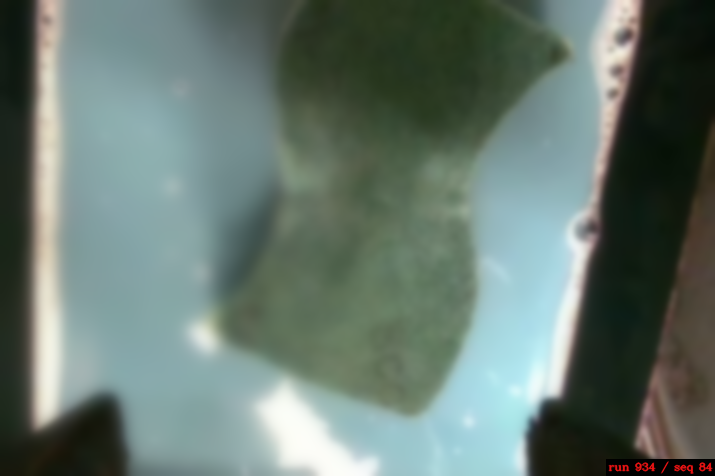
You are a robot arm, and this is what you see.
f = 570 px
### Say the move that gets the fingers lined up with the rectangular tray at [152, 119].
You'd go 52 mm to the left and 27 mm up.

